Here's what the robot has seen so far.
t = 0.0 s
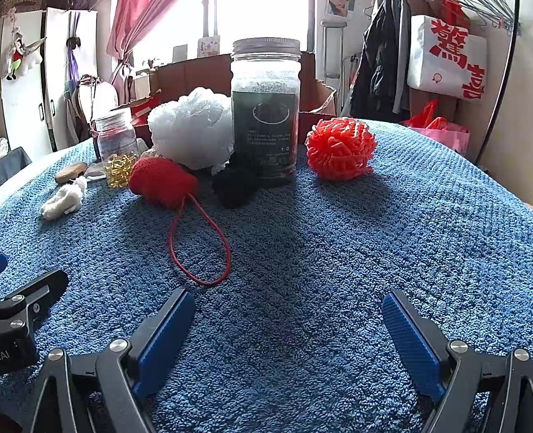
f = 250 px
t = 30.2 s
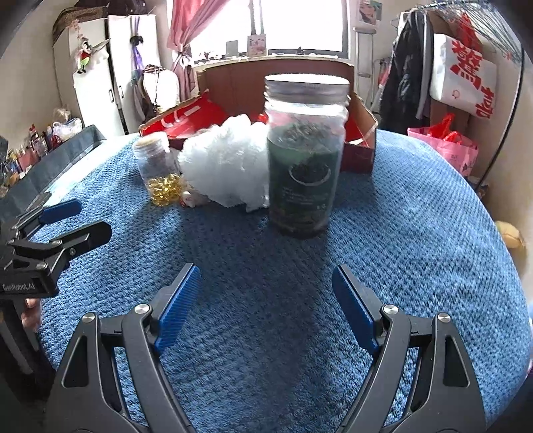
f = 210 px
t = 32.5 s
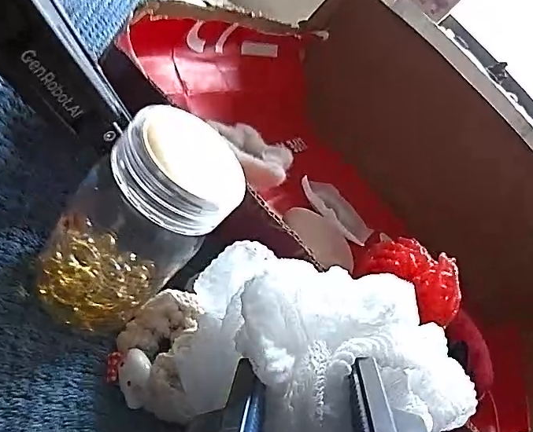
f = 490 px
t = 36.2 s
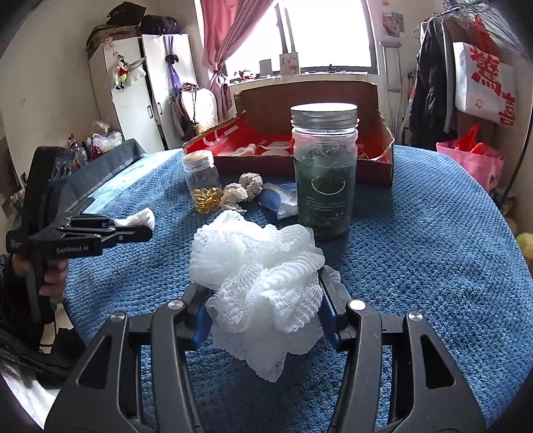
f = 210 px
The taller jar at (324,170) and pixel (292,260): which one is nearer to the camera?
Pixel (292,260).
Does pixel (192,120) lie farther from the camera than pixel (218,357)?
Yes.
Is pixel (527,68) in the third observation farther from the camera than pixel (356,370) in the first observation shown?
Yes.
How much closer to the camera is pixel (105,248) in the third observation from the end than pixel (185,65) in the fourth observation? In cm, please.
151.5 cm.
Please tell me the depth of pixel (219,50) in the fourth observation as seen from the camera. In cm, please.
162.6 cm.
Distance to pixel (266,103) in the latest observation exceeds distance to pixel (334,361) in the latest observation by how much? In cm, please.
38.8 cm.
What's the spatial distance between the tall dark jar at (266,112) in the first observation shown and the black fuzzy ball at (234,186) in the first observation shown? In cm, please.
6.3 cm.
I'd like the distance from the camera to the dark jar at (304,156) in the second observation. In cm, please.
13.0 cm.
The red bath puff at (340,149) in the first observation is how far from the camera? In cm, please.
19.5 cm.
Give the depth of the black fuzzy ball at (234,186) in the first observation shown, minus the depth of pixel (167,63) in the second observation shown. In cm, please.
-138.5 cm.
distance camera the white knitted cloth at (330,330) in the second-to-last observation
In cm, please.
12.7 cm.
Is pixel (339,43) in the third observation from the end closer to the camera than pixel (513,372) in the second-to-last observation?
No.
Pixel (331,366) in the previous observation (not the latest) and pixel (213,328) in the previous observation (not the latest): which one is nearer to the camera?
Pixel (331,366) in the previous observation (not the latest).
